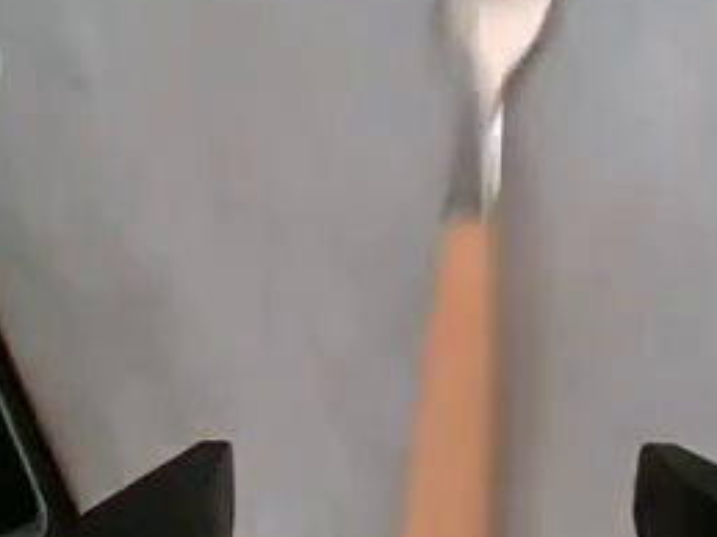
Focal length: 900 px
Distance from camera to the spot at 463,405: does it exceed 10 cm? Return a boolean.
True

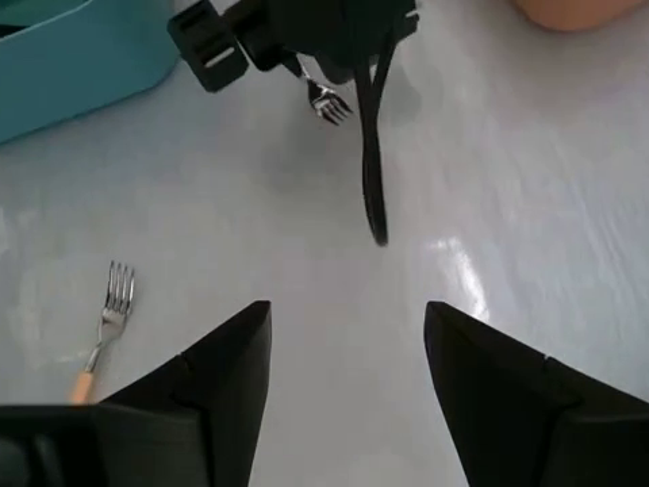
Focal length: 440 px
Distance from camera to the spot at 386,315: does it exceed 25 cm? Return a boolean.
True

